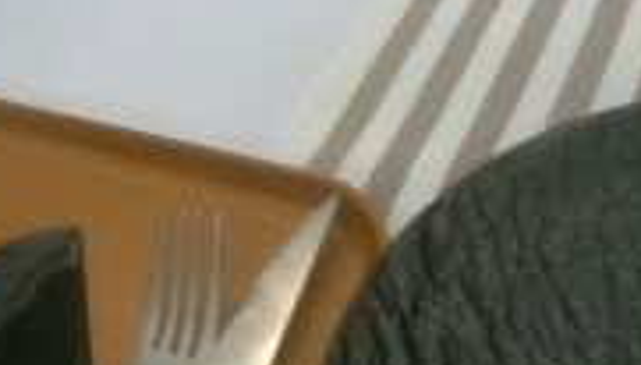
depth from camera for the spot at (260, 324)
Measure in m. 0.208 m
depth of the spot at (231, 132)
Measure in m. 0.280 m
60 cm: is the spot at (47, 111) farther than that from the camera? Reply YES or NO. NO
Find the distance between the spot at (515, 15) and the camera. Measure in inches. 11.3 in
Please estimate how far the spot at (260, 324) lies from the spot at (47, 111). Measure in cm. 13.5 cm
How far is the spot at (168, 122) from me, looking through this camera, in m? 0.291 m
